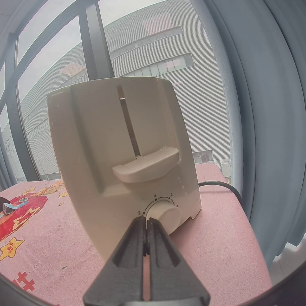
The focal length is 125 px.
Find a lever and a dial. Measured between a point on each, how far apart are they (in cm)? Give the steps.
Lever: at (147, 163), depth ≈ 8.2 cm
Dial: at (162, 211), depth ≈ 9.2 cm
Gap across the image ≈ 4.0 cm
Depth gap = 9.2 - 8.2 = 1.0 cm
Distance = √(gap across the image² + depth gap²) = √(4.0² + 1.0²) = 4.1 cm
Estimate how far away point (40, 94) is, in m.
0.88
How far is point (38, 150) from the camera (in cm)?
111.6
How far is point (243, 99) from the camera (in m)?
0.31
